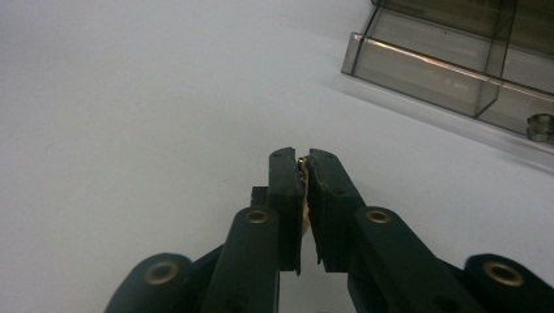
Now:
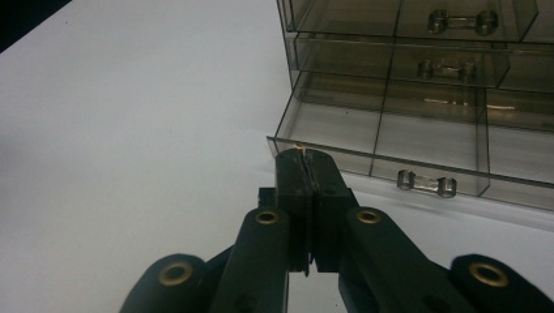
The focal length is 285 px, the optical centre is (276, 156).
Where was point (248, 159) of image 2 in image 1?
[306, 69]
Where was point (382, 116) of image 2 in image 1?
[492, 46]
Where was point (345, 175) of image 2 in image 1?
[438, 110]
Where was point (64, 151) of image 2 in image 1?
[33, 15]
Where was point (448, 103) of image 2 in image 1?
out of view
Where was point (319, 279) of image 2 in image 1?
hidden
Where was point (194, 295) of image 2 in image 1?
on the gripper
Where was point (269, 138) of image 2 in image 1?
[356, 34]
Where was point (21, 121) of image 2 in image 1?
out of view
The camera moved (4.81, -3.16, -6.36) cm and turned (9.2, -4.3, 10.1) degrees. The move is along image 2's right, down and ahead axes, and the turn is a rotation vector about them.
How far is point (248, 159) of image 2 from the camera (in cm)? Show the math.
Match in image 1: (306, 69)
Lens distortion: small
Without the rotation = (306, 69) rotated by (-9.2, 4.3, -10.1) degrees = (315, 111)
Disparity in x = 315 - 248 = 67 px
Pixels from centre = 315 - 276 = 39 px
Depth = (focal length * move right - pixels from centre * move ahead) / disparity = (285 * 4.81 - 39 * (-6.36)) / 67 = (1370.85 - (-248.04)) / 67 = 1618.89 / 67 = 24.2 cm
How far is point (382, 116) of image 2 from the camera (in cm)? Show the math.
Match in image 1: (492, 46)
Lens distortion: small
Without the rotation = (492, 46) rotated by (-9.2, 4.3, -10.1) degrees = (494, 54)
Disparity in x = 494 - 382 = 112 px
Pixels from centre = 494 - 276 = 218 px
Depth = (focal length * move right - pixels from centre * move ahead) / disparity = (285 * 4.81 - 218 * (-6.36)) / 112 = (1370.85 - (-1386.48)) / 112 = 2757.33 / 112 = 24.6 cm
